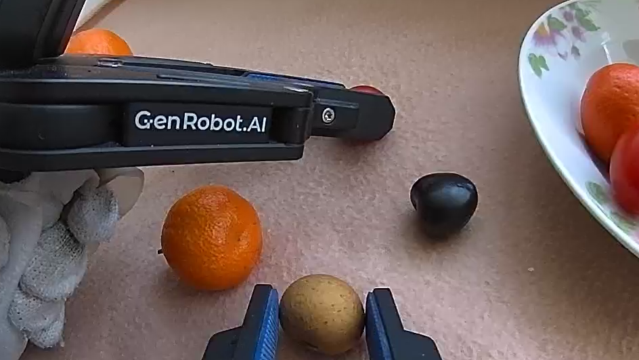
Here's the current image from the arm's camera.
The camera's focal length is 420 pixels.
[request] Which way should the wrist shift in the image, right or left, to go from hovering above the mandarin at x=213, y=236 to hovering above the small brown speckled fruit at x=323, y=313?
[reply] right
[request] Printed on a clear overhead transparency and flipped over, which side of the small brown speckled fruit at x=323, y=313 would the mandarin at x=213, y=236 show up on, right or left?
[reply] right
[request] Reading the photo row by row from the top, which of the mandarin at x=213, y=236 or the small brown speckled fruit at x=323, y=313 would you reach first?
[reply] the mandarin
